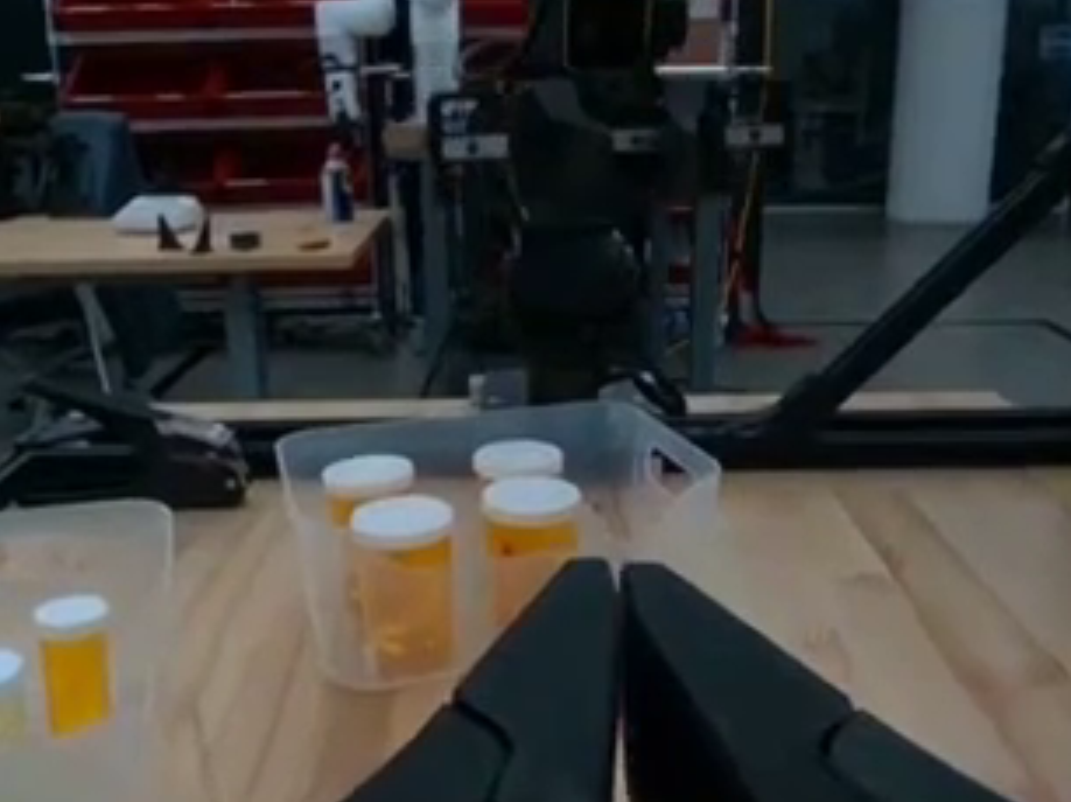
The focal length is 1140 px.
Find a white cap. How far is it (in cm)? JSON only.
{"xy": [400, 523], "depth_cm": 50.5}
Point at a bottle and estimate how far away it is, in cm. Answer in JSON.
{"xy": [75, 614], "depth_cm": 43.3}
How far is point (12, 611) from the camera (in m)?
0.507
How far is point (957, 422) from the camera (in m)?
0.812
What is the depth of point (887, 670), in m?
0.522
